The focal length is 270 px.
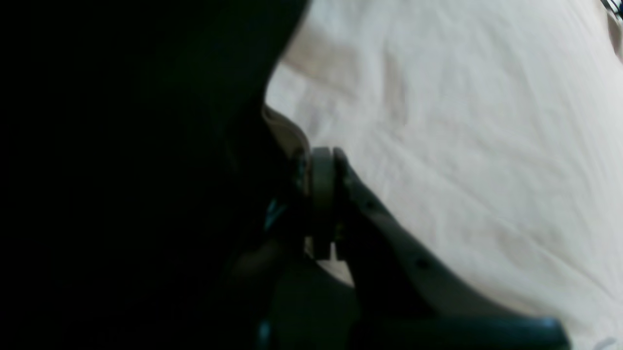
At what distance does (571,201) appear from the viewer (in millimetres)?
227

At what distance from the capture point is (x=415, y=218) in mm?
163

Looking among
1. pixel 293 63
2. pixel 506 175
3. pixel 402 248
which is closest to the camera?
pixel 402 248

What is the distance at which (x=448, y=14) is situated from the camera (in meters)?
0.20

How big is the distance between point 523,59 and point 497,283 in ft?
0.64

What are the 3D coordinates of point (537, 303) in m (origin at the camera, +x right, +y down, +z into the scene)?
(0.163, 0.092, 0.192)

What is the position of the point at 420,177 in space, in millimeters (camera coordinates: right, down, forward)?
(66, 0, 167)

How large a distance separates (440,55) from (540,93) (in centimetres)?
12.0

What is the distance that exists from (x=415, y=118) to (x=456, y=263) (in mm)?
97

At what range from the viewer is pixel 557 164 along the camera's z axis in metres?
0.23

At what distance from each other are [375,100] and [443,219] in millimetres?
87

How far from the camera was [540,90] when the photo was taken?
0.24 meters

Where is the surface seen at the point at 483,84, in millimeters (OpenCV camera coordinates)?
(129, -72, 204)

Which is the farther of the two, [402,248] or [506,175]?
[506,175]

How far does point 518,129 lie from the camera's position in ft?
0.70

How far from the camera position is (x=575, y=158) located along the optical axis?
0.24 metres

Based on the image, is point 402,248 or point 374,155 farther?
point 374,155

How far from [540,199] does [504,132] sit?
0.06 m

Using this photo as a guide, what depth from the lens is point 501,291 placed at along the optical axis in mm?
181

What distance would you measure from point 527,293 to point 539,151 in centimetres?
11.6

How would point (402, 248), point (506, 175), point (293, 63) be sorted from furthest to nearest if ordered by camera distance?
1. point (506, 175)
2. point (293, 63)
3. point (402, 248)

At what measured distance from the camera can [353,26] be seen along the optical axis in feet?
0.53

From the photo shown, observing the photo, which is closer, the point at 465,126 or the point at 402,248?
the point at 402,248
